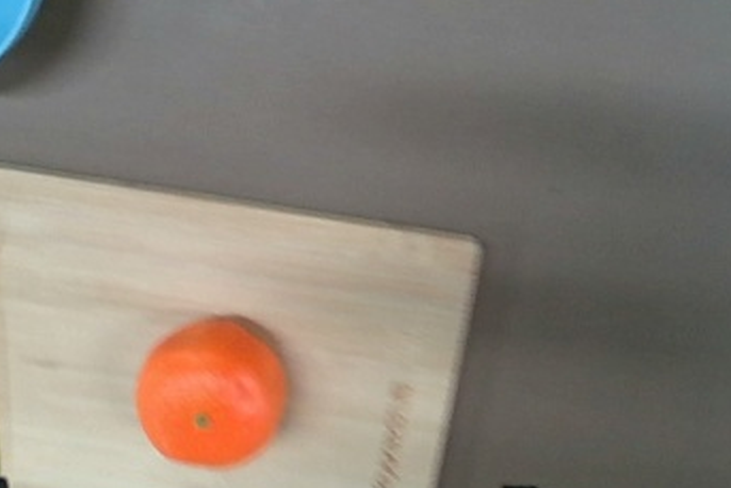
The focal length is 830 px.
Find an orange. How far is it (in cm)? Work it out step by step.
Position in the image: (212, 384)
Edges: (137, 392), (286, 392)
Span in pixels = 286 - 137 = 149 px
Real span ≈ 7.4 cm
Depth = focal length * real span / span in pixels = 830 * 7.4 / 149 = 41.2 cm
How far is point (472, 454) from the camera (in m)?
0.468
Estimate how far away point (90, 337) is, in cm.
45.7
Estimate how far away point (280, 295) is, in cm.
44.1
